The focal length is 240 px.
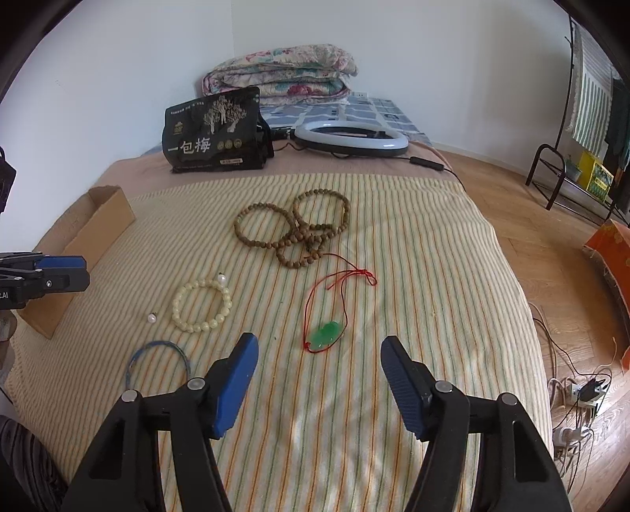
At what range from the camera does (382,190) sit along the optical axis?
0.316 meters

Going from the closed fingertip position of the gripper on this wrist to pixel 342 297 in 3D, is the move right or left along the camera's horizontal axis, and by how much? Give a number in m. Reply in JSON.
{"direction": "right", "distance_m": 0.021}

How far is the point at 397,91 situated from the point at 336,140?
4.207 ft

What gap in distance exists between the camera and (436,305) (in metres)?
0.200

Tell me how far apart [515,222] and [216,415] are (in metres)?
1.294

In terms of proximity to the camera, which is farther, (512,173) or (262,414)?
(512,173)

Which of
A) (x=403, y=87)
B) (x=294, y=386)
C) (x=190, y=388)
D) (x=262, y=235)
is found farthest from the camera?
(x=403, y=87)

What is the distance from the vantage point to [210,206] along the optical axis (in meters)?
0.312

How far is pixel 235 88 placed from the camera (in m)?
0.871

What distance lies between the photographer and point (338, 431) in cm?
13.6

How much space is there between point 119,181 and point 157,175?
0.166 m

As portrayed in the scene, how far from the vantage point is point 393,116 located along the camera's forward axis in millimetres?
801

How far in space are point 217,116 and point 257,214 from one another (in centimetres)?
24.2

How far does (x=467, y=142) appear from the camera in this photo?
1292mm

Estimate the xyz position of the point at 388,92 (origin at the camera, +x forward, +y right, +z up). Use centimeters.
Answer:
(117.3, 45.8, 114.8)

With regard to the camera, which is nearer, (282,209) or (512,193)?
(282,209)

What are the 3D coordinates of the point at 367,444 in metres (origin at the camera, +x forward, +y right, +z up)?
(0.128, 0.034, -0.112)

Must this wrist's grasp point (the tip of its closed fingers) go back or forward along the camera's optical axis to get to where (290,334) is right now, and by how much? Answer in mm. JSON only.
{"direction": "forward", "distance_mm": 57}

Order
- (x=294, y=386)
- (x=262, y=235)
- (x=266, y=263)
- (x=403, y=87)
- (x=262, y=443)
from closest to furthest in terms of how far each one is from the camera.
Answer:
1. (x=262, y=443)
2. (x=294, y=386)
3. (x=266, y=263)
4. (x=262, y=235)
5. (x=403, y=87)

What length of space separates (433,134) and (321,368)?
5.721 feet

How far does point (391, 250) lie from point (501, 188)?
141.2cm

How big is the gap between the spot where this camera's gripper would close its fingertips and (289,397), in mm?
58

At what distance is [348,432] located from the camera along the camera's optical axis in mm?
135

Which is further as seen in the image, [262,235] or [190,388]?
[262,235]

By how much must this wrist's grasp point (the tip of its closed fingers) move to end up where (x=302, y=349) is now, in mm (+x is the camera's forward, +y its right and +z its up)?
(48, -11, -21)

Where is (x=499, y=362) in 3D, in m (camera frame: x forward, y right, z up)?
(0.155, 0.157, -0.076)

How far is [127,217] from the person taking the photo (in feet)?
0.964
